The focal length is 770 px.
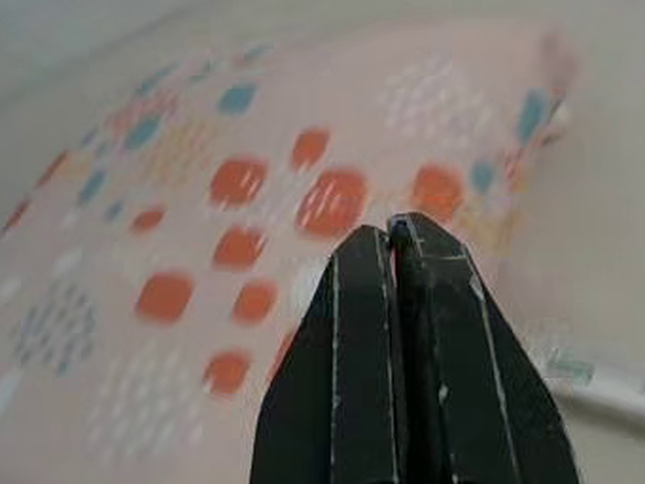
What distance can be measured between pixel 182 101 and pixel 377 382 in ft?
1.467

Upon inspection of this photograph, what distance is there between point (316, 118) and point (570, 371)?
0.199 m

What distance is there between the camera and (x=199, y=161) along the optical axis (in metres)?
0.450

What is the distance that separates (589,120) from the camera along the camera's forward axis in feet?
1.865

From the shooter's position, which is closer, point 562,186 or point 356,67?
point 356,67

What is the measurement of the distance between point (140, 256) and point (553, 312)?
0.795ft

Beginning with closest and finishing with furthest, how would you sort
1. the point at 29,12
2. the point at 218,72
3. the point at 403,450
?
the point at 403,450 < the point at 218,72 < the point at 29,12

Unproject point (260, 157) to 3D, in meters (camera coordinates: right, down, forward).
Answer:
(-0.036, -0.048, 0.439)

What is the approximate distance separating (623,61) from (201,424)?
45.6 cm

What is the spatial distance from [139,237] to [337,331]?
360 mm

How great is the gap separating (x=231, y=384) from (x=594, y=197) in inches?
11.41

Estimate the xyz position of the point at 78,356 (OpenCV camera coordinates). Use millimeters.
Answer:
(-120, 56, 391)

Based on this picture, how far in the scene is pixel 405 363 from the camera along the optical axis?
0.083 metres

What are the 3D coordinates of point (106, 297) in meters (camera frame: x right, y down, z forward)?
(-0.111, 0.028, 0.406)

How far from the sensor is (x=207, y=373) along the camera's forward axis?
0.364 metres

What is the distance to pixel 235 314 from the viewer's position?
0.381 m

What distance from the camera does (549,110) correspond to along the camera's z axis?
0.482 metres

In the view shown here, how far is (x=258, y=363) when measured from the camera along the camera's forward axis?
1.192ft

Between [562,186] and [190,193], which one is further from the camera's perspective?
[562,186]

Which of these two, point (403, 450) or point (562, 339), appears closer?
point (403, 450)

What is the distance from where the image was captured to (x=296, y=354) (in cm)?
8.3

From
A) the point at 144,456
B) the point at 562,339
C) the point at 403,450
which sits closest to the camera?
the point at 403,450

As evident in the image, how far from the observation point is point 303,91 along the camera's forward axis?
1.513 feet
